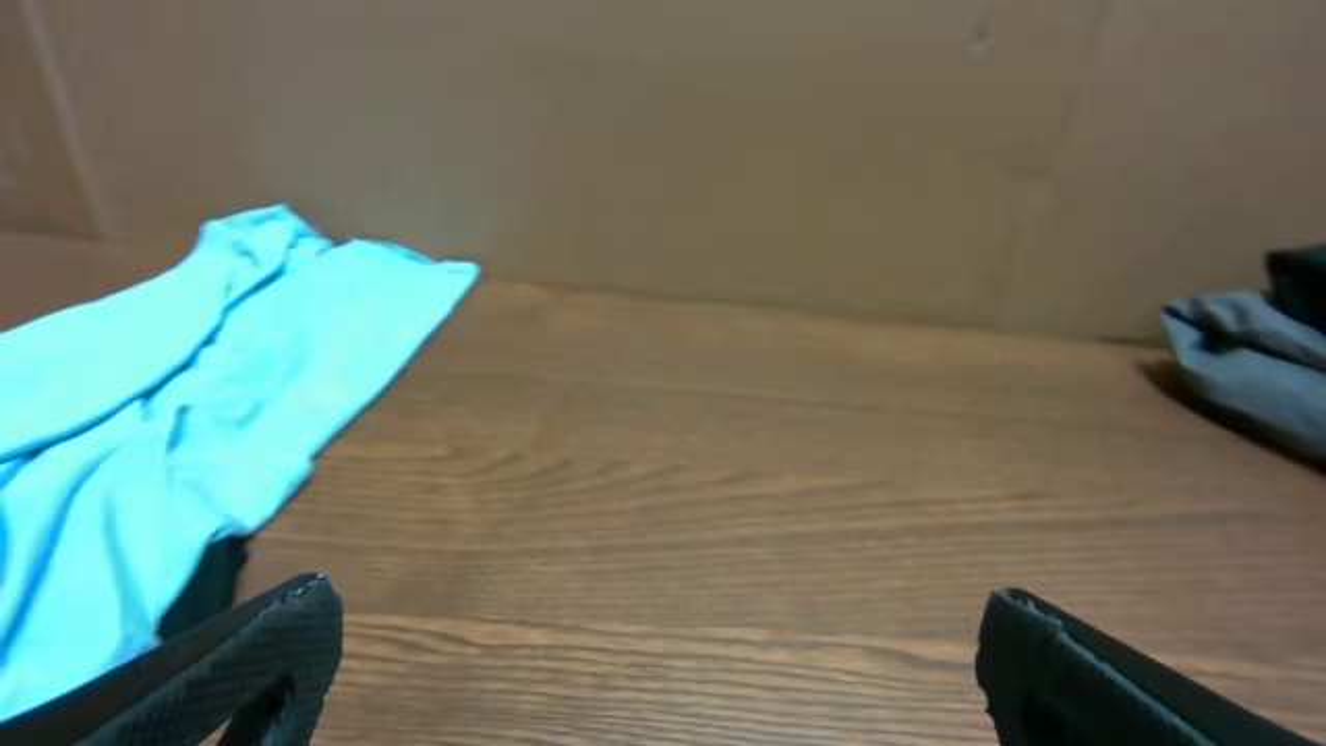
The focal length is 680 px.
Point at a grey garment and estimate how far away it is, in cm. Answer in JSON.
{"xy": [1250, 353], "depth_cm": 54.1}
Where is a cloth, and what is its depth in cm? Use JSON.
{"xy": [181, 386], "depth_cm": 38.1}
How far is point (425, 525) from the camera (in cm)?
33.7
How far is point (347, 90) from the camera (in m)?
0.52
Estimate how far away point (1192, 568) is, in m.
0.38
